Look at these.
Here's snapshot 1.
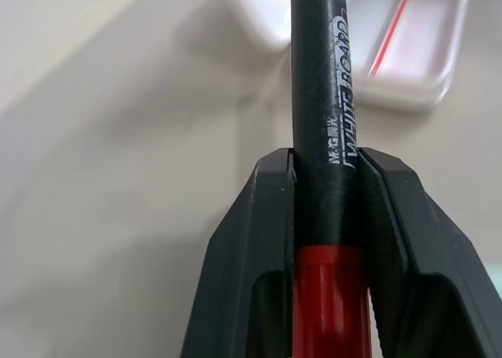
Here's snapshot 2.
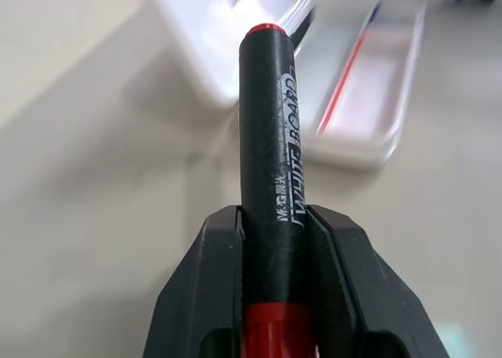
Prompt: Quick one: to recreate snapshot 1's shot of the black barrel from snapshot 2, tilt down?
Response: yes

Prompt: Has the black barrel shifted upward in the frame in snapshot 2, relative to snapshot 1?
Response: no

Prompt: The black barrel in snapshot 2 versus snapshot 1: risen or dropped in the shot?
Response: dropped

